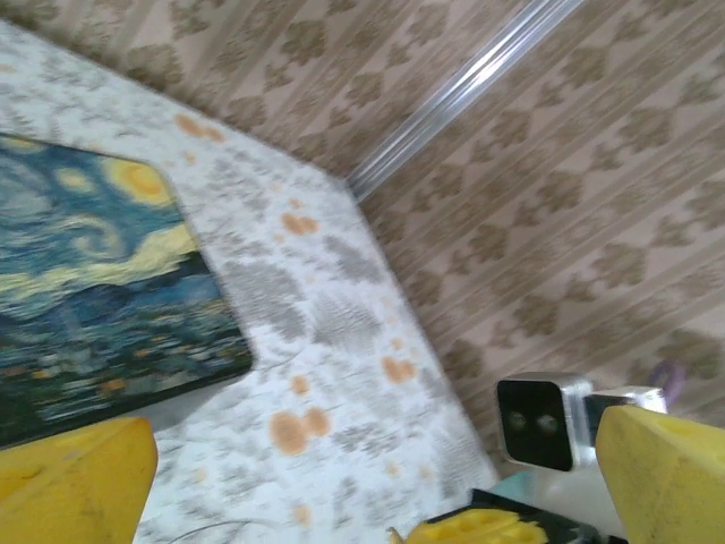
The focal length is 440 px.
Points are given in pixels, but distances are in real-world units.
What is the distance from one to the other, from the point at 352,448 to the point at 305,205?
0.37m

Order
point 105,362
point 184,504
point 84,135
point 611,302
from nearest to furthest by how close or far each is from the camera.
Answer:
point 105,362 → point 184,504 → point 84,135 → point 611,302

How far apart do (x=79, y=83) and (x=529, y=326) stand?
0.65m

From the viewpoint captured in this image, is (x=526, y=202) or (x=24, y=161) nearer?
(x=24, y=161)

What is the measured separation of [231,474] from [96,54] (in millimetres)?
485

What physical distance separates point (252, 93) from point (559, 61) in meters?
0.48

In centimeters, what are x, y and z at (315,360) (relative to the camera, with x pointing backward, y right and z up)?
(-47.4, -5.5, -9.5)

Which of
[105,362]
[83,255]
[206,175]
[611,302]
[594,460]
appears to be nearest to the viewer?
[594,460]

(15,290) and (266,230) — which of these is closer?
(15,290)

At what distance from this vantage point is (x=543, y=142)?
69.5cm

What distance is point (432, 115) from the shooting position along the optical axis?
0.80 metres

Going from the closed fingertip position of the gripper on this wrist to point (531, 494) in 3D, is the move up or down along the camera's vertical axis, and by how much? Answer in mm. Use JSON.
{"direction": "down", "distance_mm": 78}

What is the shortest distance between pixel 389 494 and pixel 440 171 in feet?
1.81

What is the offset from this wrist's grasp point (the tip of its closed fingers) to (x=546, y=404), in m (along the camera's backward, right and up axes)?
(-0.110, 0.082, -0.026)

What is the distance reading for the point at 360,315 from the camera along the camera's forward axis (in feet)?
1.97

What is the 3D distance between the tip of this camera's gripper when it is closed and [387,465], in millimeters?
403

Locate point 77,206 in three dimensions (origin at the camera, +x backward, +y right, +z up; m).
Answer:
(-0.256, -0.169, 0.039)

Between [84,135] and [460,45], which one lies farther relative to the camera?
[460,45]

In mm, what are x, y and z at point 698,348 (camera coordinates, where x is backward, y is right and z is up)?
(-547, 416, -95)

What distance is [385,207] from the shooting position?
2.816 ft

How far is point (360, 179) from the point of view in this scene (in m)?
0.86

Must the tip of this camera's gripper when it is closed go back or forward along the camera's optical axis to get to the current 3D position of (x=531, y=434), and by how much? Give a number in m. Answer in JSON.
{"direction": "forward", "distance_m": 0.118}

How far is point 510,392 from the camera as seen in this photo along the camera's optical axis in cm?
22.0

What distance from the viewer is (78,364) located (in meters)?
0.21

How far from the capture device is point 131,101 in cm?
50.2

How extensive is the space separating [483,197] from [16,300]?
66.3 cm

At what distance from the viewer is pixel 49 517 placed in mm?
66
